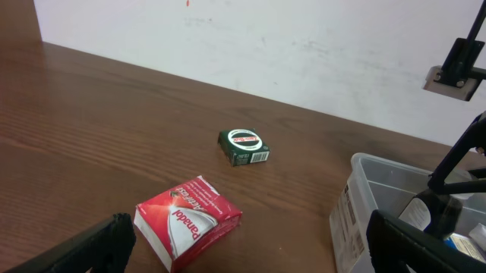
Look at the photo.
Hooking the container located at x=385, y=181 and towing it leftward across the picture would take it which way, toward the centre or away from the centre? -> toward the centre
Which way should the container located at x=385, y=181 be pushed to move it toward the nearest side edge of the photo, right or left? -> right
